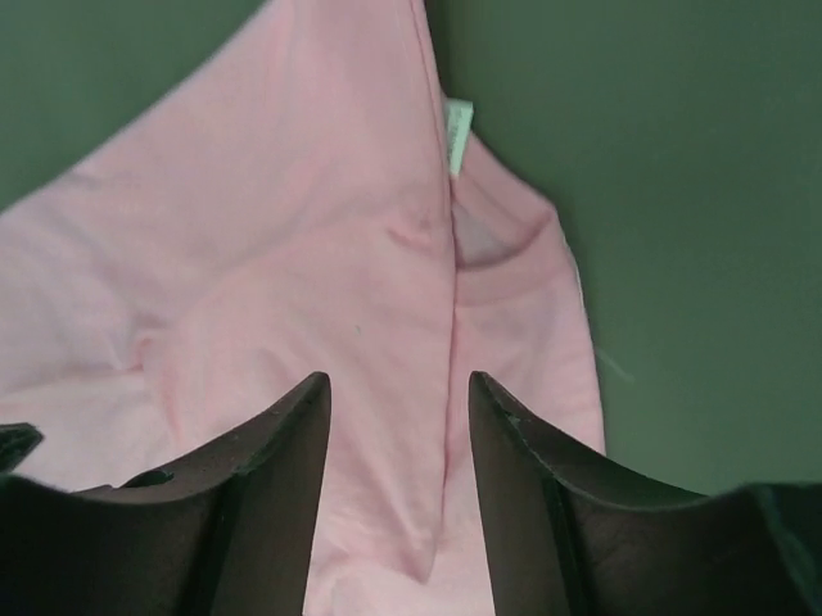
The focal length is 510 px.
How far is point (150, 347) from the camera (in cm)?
31.4
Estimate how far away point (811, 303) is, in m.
0.189
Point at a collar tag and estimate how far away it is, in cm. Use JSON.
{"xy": [459, 135], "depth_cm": 21.8}
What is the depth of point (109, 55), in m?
0.274
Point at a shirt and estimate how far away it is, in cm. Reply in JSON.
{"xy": [281, 257], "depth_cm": 26.0}
